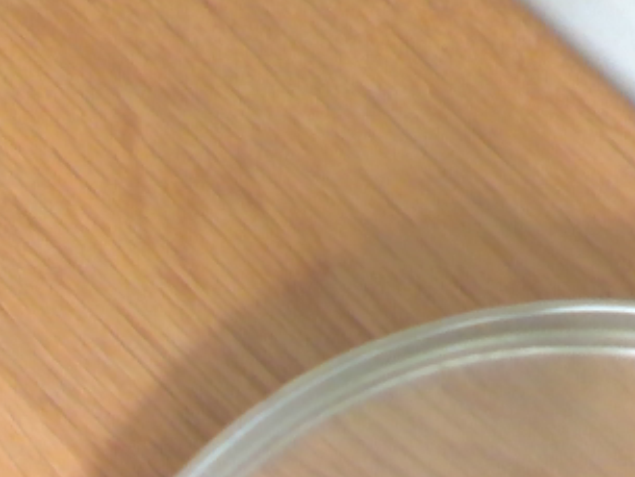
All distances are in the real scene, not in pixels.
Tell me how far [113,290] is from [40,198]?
0.020m

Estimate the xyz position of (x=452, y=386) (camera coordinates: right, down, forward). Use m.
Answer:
(0.021, 0.023, 0.192)

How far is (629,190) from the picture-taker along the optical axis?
7.93 inches

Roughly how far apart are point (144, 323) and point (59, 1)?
0.058 m

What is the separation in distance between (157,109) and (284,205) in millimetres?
27

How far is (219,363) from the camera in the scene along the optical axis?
0.649 feet

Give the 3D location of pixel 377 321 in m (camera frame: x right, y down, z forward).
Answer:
(0.010, 0.013, 0.198)

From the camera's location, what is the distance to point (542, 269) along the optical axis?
0.199 meters

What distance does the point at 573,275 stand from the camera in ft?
0.651

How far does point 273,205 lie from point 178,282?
20 millimetres

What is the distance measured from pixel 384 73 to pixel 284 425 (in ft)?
0.199

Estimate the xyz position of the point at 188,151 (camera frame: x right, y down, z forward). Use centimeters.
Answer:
(-2.1, -1.4, 20.8)

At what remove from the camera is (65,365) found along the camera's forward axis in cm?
19.9

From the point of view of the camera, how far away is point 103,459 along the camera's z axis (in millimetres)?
195

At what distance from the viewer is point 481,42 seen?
209mm

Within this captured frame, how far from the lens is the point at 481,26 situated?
0.689 ft

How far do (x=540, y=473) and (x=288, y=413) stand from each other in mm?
39

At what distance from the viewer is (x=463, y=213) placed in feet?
0.663
